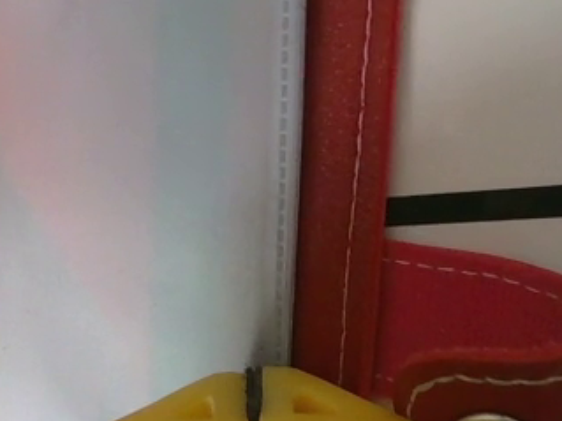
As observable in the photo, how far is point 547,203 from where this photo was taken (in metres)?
0.087

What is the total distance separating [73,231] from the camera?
0.103 metres

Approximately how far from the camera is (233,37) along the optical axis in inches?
3.54

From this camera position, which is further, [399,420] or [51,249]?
[51,249]

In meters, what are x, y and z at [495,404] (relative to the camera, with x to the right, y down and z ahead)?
(0.022, 0.020, 0.074)

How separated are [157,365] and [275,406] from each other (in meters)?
0.027

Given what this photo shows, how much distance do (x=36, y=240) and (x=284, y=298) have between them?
0.132ft

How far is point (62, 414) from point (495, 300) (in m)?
0.068

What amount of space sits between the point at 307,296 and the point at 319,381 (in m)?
0.013

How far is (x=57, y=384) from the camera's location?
0.109 meters

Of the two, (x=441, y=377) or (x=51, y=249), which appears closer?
(x=441, y=377)

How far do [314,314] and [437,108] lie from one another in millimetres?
32

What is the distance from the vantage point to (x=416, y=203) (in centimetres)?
9.2

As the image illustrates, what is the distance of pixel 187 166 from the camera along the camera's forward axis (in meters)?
0.095

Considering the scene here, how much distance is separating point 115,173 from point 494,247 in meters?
0.052

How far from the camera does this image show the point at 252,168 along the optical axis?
9.2cm

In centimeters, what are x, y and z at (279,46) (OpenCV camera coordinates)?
(0.0, -2.1, 8.8)

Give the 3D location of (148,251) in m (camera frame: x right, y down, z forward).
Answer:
(-0.019, 0.006, 0.099)

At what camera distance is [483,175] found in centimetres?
8.9

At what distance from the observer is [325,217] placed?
0.307 feet

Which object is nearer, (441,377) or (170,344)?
(441,377)
